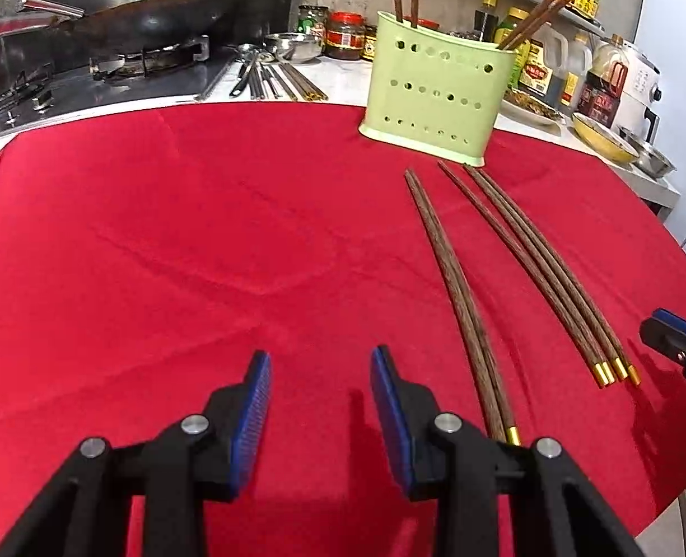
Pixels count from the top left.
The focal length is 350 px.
Q1. How far apart are the wok @ (152, 17) and the red cloth @ (152, 263) in real space, point to point?
A1. The straight-line distance between the wok @ (152, 17) and the red cloth @ (152, 263) is 443 millimeters.

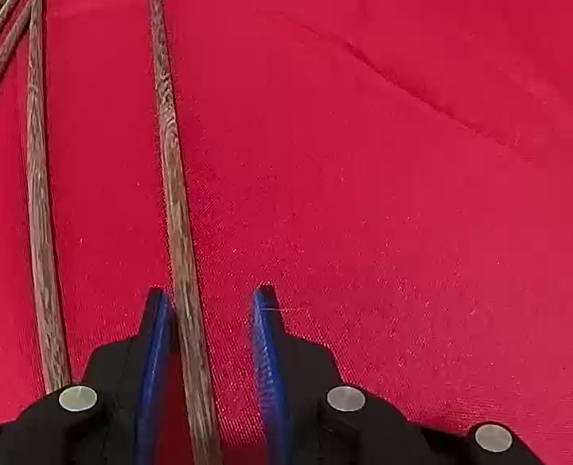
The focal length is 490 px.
Q2. How far apart are point (263, 455) and point (176, 171) in real space, point to point?
A2. The straight-line distance between point (263, 455) and point (176, 171) is 92 millimeters.

